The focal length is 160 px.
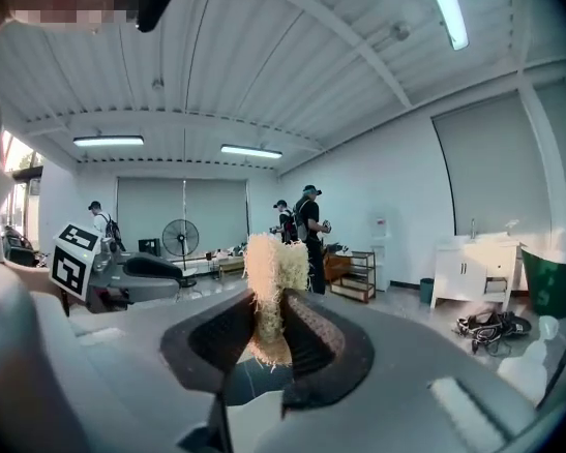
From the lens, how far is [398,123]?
183.5 cm

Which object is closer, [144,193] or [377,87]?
[377,87]

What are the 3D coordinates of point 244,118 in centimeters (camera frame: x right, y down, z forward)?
(-56.4, -163.1, 197.7)

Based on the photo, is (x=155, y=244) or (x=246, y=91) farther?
(x=155, y=244)

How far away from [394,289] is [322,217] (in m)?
1.954

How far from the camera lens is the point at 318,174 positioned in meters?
3.332

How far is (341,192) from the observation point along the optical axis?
2920 millimetres

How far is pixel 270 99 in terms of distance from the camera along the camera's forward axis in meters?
1.663

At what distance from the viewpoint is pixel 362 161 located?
2.481 meters

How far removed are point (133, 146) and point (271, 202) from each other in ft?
11.747

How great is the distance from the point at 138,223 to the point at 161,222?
22.60 inches

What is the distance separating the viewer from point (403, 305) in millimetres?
1705

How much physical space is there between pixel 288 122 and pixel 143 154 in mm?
3049

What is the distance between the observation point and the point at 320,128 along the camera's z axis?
246.7 centimetres

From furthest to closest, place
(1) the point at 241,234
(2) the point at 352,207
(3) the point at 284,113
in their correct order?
(1) the point at 241,234
(2) the point at 352,207
(3) the point at 284,113

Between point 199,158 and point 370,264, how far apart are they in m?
4.002

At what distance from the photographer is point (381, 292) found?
7.141 feet

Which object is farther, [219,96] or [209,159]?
[209,159]

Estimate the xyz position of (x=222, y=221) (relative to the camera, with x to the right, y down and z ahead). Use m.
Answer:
(-1.550, -0.106, 3.838)

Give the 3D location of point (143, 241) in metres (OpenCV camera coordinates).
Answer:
(-2.745, 0.359, 2.414)

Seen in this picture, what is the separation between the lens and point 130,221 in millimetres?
2635

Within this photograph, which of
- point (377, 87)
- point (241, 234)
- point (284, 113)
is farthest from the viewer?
point (241, 234)

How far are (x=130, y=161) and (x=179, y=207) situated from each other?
1610 millimetres
